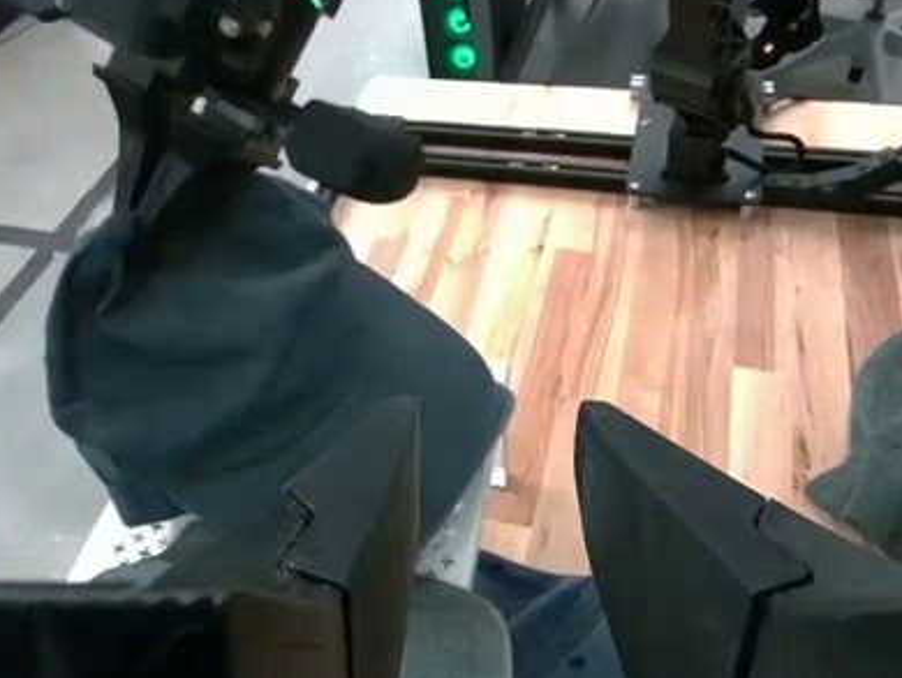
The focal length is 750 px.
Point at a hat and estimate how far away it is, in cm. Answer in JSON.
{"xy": [232, 336], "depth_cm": 35.0}
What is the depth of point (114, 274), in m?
0.354
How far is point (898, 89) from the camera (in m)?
2.081
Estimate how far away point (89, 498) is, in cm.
156.4
